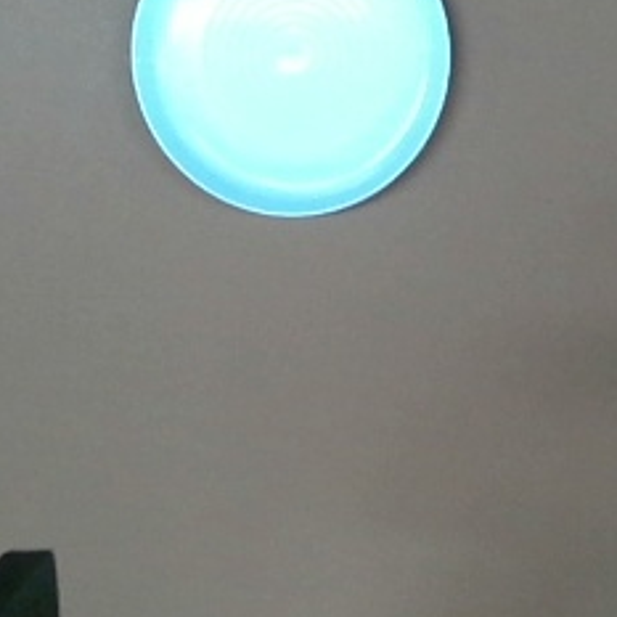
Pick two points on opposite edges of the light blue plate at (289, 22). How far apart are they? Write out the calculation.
Real span: about 18.4 cm
Opposite edges: (131, 54), (448, 54)
Span in pixels = 448 - 131 = 317 px
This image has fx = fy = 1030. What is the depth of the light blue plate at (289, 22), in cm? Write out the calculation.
Depth = focal length * real span / span in pixels = 1030 * 18.4 / 317 = 59.8 cm
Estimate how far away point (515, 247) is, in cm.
61.8
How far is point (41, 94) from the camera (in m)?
0.617
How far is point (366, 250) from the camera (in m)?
0.622
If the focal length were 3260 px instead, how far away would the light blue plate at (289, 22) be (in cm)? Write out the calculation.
Depth = focal length * real span / span in pixels = 3260 * 18.4 / 317 = 189.2 cm
